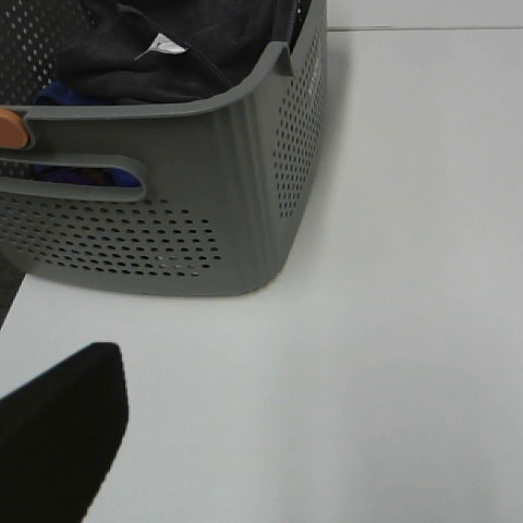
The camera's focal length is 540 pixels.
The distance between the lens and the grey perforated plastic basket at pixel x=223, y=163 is 0.311 m.
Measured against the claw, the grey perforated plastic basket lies left.
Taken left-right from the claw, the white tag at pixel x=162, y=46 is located 0.131 m left.
